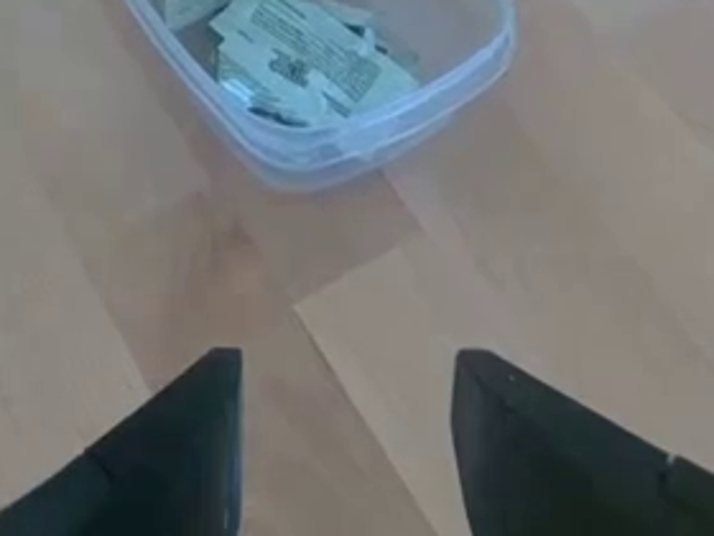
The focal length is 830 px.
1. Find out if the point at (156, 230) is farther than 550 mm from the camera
no
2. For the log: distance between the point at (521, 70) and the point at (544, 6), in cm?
2.9 cm
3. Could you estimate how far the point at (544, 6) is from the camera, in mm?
294 mm
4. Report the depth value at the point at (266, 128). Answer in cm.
21.8 cm
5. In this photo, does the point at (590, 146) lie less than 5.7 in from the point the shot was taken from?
no
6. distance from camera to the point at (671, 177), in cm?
26.9 cm
